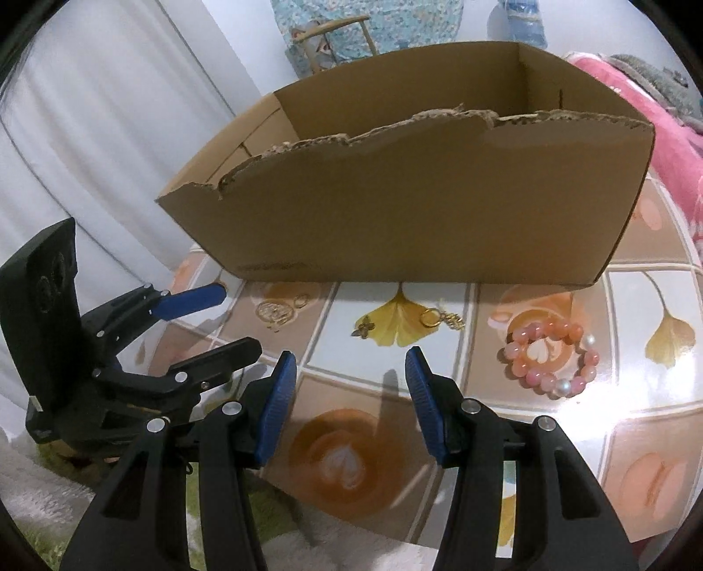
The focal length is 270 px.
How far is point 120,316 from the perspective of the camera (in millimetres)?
136

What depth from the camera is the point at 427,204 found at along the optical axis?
0.11 m

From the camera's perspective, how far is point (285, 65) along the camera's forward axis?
1284 mm

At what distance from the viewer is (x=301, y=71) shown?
54.04 inches

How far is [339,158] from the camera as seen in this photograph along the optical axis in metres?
0.10

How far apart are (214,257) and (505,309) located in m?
0.22

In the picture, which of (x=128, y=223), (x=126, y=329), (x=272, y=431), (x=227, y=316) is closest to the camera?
(x=272, y=431)

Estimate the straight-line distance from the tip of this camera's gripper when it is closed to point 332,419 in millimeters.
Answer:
40

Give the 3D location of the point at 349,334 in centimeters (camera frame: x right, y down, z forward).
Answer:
(0.1, 2.8, 16.9)

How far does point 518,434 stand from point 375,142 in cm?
11.2

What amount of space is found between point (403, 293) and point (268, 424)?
0.398 feet

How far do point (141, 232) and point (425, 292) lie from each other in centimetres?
123.7

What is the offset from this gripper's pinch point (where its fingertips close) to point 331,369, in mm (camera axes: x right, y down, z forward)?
(-11, 11, 31)

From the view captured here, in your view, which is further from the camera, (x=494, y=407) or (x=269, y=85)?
(x=269, y=85)

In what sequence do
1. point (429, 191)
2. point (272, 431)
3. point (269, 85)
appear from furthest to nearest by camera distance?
point (269, 85) → point (429, 191) → point (272, 431)

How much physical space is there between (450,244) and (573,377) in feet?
0.33

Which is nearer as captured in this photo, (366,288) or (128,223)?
(366,288)

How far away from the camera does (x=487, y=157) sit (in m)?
0.08

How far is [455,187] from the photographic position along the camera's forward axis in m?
0.10

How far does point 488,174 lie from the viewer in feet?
0.29

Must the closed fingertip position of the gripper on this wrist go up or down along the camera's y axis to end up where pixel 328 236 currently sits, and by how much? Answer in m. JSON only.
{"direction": "up", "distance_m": 0.067}

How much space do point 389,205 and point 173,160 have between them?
4.416 feet

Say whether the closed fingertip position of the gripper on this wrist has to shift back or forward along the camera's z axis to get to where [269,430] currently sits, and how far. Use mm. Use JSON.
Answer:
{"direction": "back", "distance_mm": 57}

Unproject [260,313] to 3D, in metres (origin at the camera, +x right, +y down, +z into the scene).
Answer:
(-0.070, 0.018, 0.209)

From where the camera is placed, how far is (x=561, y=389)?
0.331 feet

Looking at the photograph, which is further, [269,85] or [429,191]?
[269,85]

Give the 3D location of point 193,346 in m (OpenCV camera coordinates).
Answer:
(-0.142, 0.052, 0.216)
